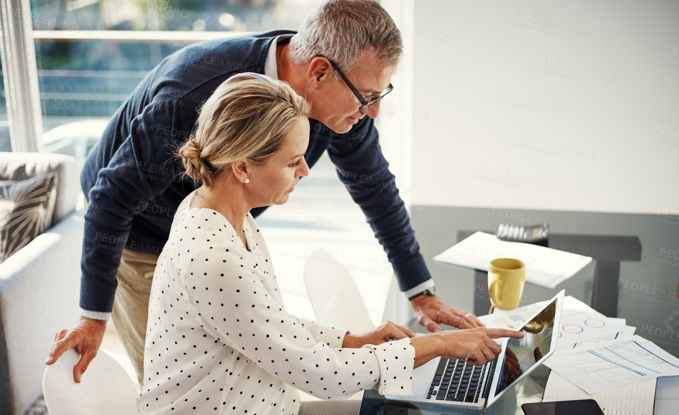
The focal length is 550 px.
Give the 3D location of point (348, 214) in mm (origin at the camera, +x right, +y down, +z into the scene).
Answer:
(59, 45, 3656)

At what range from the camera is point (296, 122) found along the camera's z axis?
3.44ft

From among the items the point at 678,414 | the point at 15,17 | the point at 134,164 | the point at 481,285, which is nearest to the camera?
the point at 678,414

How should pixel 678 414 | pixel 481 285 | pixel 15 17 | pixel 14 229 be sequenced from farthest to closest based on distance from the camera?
pixel 15 17
pixel 14 229
pixel 481 285
pixel 678 414

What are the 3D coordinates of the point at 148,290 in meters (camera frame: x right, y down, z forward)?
(-0.56, 0.24, 1.63)

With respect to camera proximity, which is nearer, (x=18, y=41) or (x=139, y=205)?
(x=139, y=205)

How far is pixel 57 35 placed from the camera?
3285 millimetres

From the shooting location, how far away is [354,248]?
3559 mm

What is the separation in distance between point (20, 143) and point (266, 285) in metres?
3.10

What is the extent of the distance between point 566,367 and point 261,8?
8.53 ft

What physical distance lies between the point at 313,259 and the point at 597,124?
1.69 m

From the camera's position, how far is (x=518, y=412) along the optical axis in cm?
102

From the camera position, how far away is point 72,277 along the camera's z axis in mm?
2369

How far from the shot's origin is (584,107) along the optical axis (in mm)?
2533

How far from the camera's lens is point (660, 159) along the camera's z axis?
254 cm

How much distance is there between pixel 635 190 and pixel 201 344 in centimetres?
230

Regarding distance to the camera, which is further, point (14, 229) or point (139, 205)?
point (14, 229)

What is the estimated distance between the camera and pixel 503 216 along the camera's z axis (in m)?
2.11

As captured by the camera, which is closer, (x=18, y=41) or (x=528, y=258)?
(x=528, y=258)

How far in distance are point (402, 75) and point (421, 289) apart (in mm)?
1631

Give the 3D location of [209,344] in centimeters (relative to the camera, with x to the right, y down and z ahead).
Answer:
(-24, 26, 103)

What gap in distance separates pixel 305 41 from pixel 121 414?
0.95m

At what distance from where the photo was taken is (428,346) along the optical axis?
1.09m
